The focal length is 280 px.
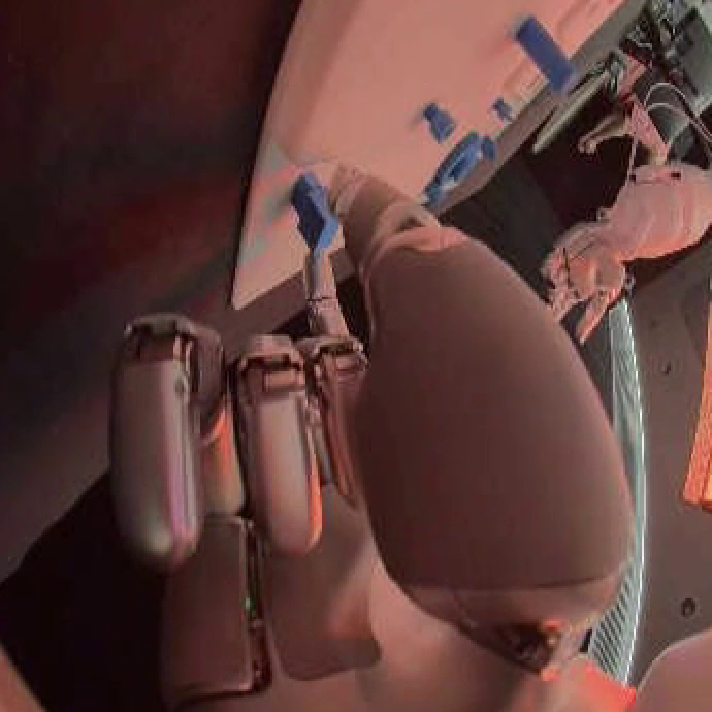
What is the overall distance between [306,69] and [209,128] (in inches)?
1.48

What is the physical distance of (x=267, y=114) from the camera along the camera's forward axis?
88mm

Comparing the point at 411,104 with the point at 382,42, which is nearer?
the point at 382,42

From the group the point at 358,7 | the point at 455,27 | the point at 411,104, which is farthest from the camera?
the point at 411,104

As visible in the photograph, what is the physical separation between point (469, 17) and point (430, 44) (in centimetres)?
2.1

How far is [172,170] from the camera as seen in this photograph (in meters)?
0.079

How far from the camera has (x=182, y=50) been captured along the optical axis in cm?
5.0

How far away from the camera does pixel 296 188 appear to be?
0.131 metres

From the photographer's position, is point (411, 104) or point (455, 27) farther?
point (411, 104)

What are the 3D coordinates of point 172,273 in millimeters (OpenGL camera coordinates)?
(-91, 29, -120)

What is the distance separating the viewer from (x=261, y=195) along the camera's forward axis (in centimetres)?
11.9

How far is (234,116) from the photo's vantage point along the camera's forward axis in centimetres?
8.1

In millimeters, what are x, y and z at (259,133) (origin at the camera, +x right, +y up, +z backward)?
(-42, 70, -95)

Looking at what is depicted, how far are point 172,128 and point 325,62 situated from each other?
0.051 m

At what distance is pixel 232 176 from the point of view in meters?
0.104

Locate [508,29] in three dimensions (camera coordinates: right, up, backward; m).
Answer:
(0.073, 0.131, -0.086)

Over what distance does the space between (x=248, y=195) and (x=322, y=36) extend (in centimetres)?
7.1

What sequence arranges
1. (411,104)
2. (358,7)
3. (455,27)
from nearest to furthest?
(358,7)
(455,27)
(411,104)

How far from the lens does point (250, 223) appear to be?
130 millimetres

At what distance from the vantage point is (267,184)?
4.55 inches

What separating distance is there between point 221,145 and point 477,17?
0.366 feet

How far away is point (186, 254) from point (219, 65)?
0.251ft
